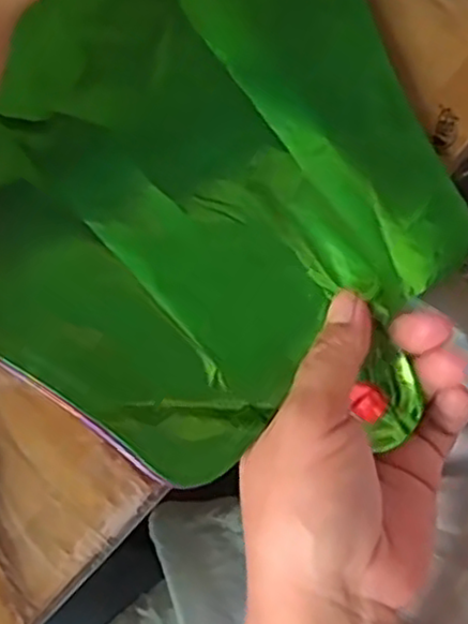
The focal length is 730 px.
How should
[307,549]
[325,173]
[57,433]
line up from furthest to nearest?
[325,173]
[57,433]
[307,549]

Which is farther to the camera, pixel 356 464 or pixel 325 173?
pixel 325 173

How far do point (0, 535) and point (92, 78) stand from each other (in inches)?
7.32

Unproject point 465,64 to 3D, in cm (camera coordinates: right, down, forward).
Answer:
(9.7, -10.5, 32.8)

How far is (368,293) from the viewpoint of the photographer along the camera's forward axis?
298 millimetres

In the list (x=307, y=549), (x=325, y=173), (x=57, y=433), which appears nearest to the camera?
(x=307, y=549)

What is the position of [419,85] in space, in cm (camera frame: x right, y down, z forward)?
(7.7, -9.6, 32.3)

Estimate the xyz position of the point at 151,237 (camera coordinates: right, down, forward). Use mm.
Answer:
(-33, -29, 290)

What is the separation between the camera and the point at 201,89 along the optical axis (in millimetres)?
306

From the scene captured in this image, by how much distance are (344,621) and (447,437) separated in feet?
0.285

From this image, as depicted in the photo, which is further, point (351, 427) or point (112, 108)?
point (112, 108)

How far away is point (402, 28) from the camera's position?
0.328m

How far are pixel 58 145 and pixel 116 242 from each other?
0.156 feet

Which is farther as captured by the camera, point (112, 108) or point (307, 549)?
point (112, 108)

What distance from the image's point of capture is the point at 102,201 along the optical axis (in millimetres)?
291

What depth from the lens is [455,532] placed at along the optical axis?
336 mm

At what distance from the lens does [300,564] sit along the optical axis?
0.803 feet

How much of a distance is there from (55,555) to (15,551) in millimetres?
14

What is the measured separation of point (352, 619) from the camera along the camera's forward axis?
0.248 m

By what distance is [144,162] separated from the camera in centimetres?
29.7

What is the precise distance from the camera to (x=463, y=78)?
1.074 ft

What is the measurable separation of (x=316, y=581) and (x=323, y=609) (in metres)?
0.010

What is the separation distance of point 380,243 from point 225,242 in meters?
0.062
